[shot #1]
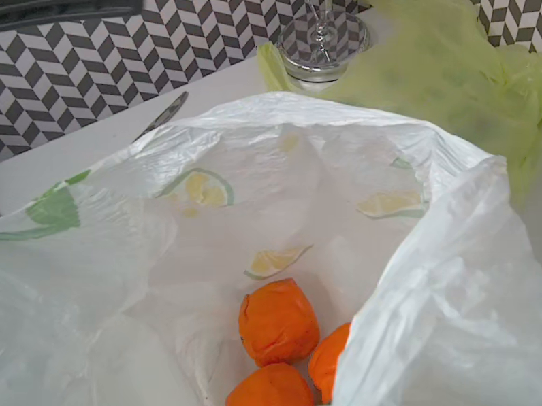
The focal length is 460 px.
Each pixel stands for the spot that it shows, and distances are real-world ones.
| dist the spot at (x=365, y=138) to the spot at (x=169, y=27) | 0.548m |
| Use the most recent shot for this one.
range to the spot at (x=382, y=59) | 0.626m |
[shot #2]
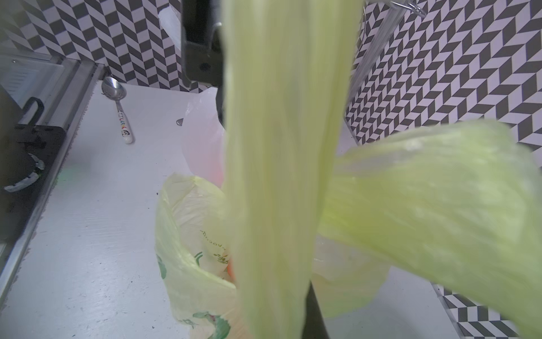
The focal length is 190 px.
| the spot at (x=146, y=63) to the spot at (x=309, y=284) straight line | 0.628m |
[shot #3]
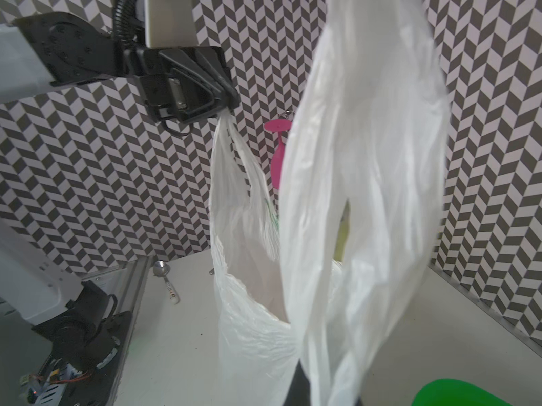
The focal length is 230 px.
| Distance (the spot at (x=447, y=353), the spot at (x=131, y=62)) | 0.613m |
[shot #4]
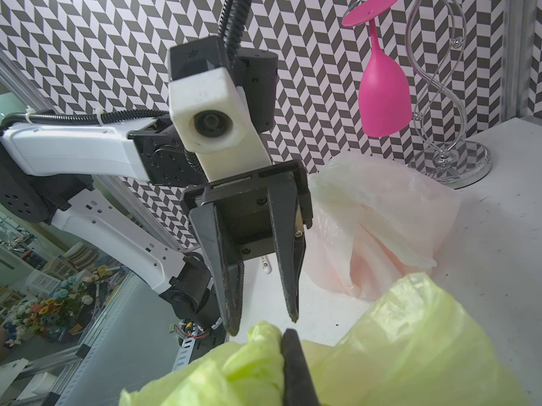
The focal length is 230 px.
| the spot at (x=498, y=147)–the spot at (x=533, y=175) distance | 0.104m |
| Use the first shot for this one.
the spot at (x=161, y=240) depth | 0.265m |
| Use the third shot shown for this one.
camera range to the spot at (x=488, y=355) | 0.347m |
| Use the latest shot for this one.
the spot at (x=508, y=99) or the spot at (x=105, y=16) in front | the spot at (x=105, y=16) |
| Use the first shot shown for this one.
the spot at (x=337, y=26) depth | 0.689m |
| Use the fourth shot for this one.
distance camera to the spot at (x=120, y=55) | 0.483m |
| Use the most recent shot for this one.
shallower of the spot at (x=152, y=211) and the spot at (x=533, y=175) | the spot at (x=533, y=175) |
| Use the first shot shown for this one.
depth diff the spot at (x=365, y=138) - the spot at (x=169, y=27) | -0.469m |
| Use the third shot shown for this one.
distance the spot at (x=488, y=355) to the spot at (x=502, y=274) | 0.142m |
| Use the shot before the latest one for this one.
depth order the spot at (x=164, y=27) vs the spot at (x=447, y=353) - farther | the spot at (x=447, y=353) |
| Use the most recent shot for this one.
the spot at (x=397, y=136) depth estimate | 0.571m |
